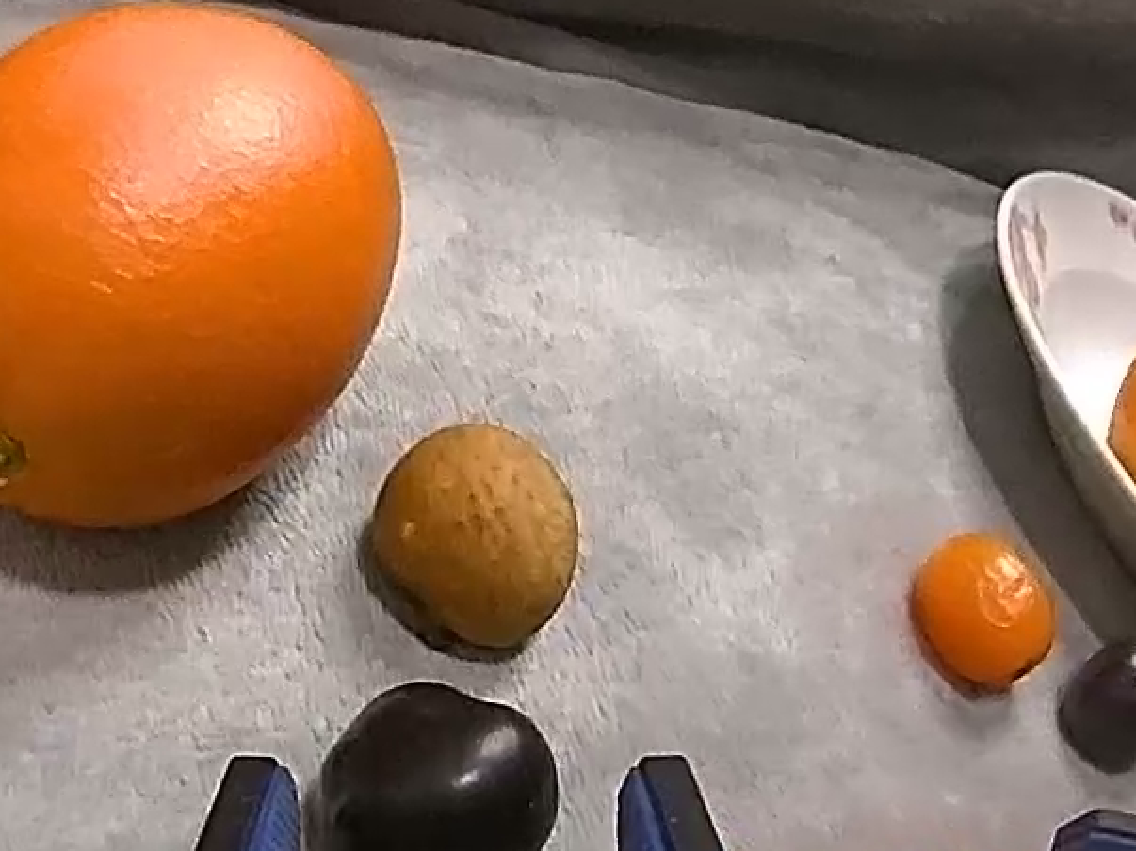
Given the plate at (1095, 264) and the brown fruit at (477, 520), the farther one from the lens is the plate.
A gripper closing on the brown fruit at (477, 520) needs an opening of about 0.029 metres.
